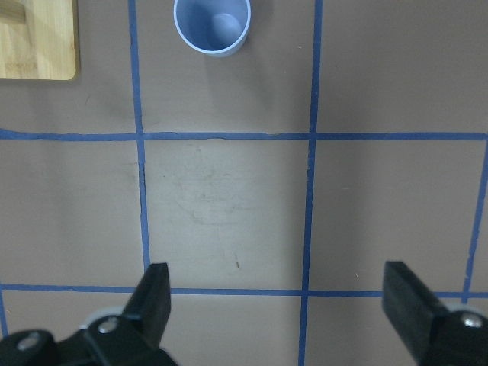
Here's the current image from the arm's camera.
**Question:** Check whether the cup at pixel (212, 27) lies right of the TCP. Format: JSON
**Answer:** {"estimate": false}

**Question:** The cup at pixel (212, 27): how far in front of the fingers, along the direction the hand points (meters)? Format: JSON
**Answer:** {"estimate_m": 0.342}

